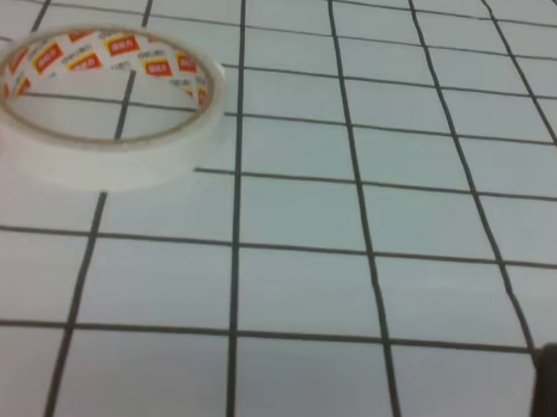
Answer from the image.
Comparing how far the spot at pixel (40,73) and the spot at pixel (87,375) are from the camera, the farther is the spot at pixel (40,73).
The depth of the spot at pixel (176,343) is 270 mm.
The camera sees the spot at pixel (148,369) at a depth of 257 mm.
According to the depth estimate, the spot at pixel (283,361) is 277 mm from the camera.
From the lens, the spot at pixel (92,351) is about 259 mm away.
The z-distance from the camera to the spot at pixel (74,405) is 242 mm.
